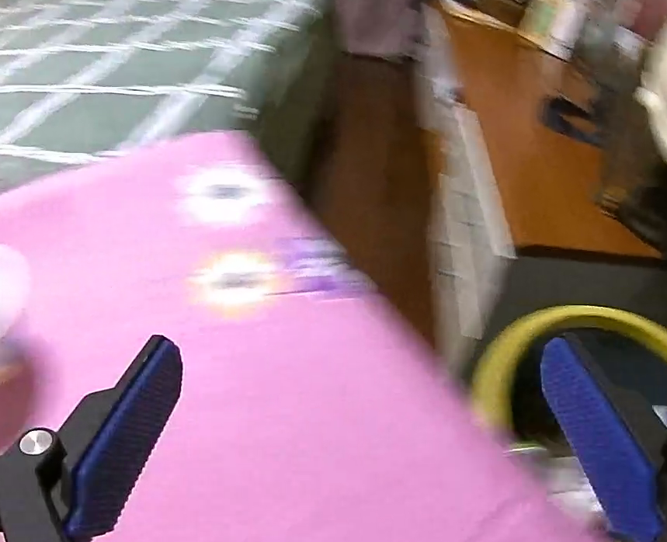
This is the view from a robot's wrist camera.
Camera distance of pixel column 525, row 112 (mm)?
978 mm
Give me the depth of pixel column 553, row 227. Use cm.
67.8 cm
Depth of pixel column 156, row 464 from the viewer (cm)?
22.3 cm
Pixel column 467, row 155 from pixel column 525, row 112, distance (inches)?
7.5 in
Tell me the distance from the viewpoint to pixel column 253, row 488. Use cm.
22.1 cm
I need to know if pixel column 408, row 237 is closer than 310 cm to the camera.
yes
